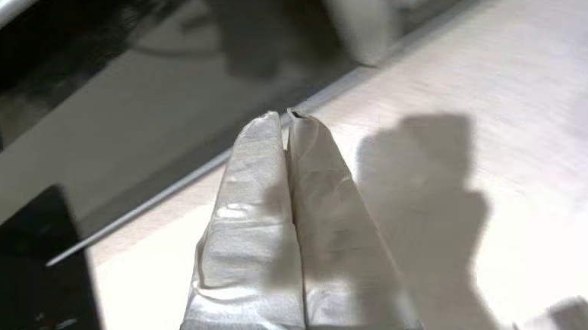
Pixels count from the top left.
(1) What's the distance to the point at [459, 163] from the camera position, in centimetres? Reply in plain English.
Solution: I'd say 42.4 centimeters.
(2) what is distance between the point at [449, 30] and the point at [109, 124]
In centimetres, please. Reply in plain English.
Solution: I get 31.1 centimeters.
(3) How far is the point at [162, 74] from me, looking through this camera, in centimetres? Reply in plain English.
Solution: 32.5 centimeters from the camera.
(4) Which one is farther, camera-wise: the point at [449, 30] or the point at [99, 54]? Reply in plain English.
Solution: The point at [449, 30] is the farther one.
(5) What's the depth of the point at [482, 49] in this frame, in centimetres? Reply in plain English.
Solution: It's about 44.6 centimeters away.
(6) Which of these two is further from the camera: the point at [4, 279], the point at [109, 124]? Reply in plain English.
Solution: the point at [4, 279]
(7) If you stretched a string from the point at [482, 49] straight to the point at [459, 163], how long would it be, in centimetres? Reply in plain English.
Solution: It comes to 10.6 centimeters.
